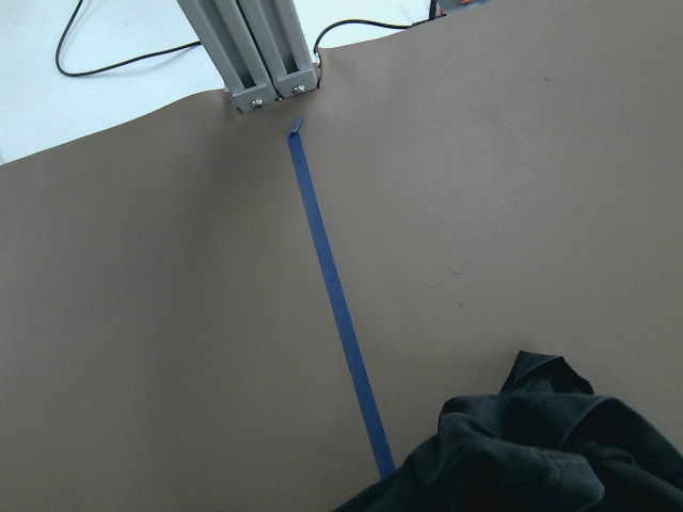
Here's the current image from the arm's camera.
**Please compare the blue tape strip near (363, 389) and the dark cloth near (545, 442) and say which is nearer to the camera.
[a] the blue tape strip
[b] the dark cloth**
[b] the dark cloth

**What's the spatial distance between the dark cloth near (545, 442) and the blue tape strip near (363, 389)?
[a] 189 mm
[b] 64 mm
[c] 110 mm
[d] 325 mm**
[c] 110 mm

